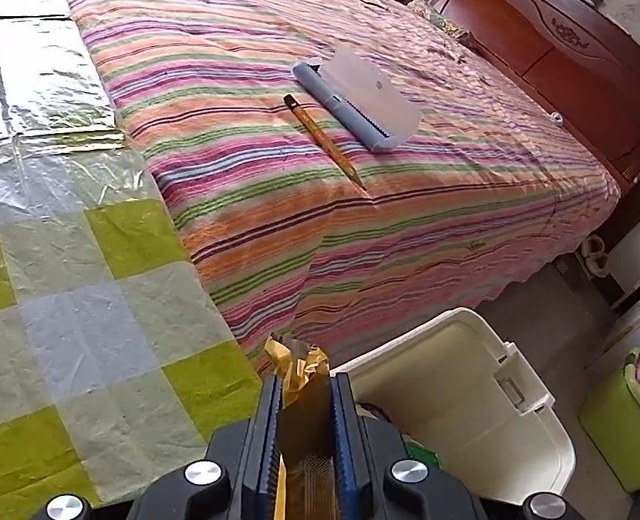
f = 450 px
Where in the image can you see the cream trash bin?
Answer: 488,362
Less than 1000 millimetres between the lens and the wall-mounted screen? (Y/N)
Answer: I can't tell, because I don't see any wall-mounted screen.
How far back from the lens is the gold foil wrapper (millimetres)? Tell me briefly.
Answer: 101 millimetres from the camera.
Can you measure pixel 607,458 to the blue case located at 357,106 (millimetres)? Tell me briefly.
Answer: It's about 1275 millimetres.
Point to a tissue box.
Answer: I can't answer that: there isn't a tissue box in the photo.
